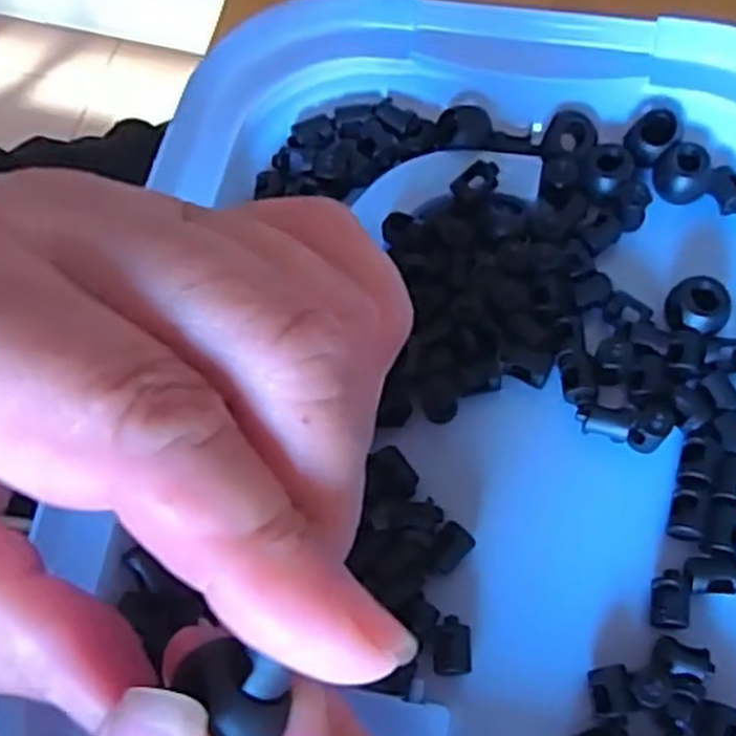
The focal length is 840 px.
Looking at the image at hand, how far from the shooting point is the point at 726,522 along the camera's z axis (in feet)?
0.71

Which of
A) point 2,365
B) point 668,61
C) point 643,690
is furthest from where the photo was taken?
point 668,61

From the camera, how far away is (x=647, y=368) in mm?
238

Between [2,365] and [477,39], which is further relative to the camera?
[477,39]

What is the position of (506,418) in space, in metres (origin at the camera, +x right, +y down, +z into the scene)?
(0.041, 0.016, 0.243)

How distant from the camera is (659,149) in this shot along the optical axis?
10.52 inches

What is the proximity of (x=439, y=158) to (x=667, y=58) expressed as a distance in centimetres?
7.5

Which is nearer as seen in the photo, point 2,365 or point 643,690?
point 2,365

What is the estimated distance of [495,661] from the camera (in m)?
0.21

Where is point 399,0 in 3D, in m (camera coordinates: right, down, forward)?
(0.011, -0.112, 0.282)

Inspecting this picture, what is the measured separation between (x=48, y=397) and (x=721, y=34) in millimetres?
241

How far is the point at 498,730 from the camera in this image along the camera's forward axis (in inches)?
7.95

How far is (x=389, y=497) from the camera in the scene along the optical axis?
0.23 m

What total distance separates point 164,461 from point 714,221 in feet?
0.73

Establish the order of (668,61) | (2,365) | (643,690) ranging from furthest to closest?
(668,61) → (643,690) → (2,365)

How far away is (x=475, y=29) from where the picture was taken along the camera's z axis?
0.923 ft

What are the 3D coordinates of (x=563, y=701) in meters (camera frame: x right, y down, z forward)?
(0.051, 0.086, 0.203)

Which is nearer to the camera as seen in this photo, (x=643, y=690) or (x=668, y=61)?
(x=643, y=690)

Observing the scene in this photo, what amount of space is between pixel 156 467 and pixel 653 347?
0.585 feet

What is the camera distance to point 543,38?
279 millimetres

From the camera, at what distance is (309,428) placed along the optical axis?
110 millimetres

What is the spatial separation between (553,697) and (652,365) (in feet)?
0.32

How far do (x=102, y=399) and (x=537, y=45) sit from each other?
0.740 feet
